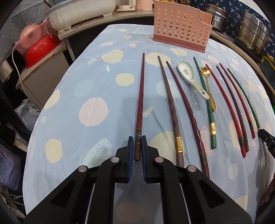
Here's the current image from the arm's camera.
direct distance the white ceramic spoon at (189, 75)–the pink perforated utensil holder at (182, 28) ... 7.1 inches
estimated depth of pixel (58, 126) ... 5.2 inches
the light blue spotted cloth at (95, 96) camera depth ... 6.4 inches
more remote of the pink perforated utensil holder at (182, 28) and pixel (203, 77) ... The pink perforated utensil holder at (182, 28)
the white ceramic spoon at (189, 75) z distance from camera ... 7.6 inches
distance from camera to pixel (51, 97) ... 6.4 inches
the dark red chopstick at (141, 96) distance to camera ... 6.5 inches
the small gold spoon at (208, 85) depth estimate ... 7.2 inches
